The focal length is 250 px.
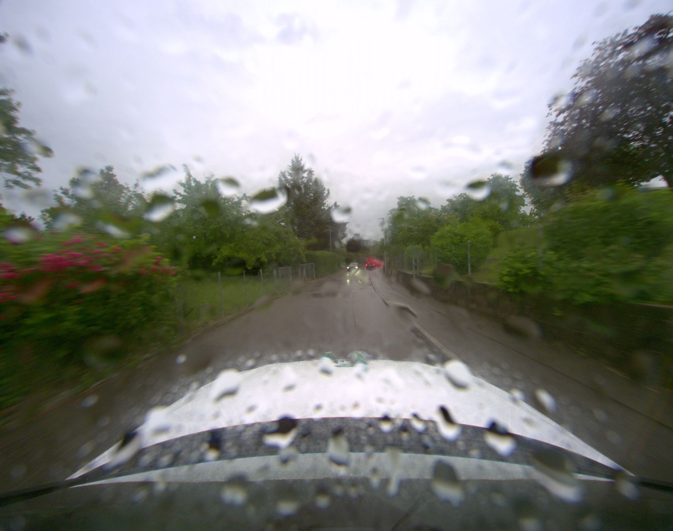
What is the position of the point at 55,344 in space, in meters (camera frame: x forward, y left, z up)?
(3.01, 3.42, -0.95)

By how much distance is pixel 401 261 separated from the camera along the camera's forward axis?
65.7 ft

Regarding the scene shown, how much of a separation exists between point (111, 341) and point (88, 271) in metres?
1.23

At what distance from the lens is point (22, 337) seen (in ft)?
9.06

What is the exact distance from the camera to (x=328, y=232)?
41420 mm

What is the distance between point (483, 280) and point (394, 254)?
13.8 meters

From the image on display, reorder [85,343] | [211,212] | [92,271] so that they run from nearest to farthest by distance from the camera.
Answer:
[92,271] → [85,343] → [211,212]

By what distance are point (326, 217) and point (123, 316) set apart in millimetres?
37464

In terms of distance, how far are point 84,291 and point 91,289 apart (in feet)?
0.59

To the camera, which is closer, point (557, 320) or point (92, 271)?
point (92, 271)

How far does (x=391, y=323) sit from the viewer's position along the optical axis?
6.54 metres

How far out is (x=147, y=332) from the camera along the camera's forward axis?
413 centimetres

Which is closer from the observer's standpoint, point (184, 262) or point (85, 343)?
point (85, 343)

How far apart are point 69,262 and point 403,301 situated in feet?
27.5

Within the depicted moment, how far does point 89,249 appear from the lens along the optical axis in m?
3.14

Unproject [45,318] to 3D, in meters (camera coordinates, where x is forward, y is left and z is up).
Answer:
(2.73, 3.20, -0.58)

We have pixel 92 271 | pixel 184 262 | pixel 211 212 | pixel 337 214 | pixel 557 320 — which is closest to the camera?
pixel 92 271

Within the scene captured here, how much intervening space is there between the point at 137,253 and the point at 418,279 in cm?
1015

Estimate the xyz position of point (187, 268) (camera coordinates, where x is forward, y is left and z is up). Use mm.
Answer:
(5276, 3224, -86)

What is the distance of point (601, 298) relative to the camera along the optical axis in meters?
3.26

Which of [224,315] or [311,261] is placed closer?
[224,315]

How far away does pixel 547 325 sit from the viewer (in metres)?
4.05

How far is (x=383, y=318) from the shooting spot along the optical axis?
23.3ft
